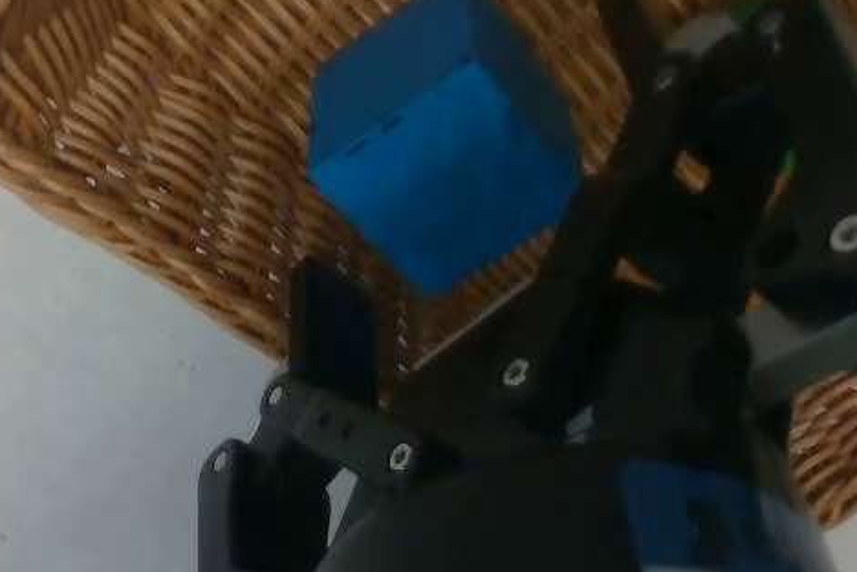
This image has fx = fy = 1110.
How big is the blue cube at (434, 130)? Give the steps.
True size: about 6.7 cm
Edges: (366, 35), (518, 246)
Size in pixels = sqrt((518 - 366)^2 + (246 - 35)^2) = 260 px
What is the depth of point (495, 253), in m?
0.278
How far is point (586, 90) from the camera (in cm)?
31.0
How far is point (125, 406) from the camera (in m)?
0.411
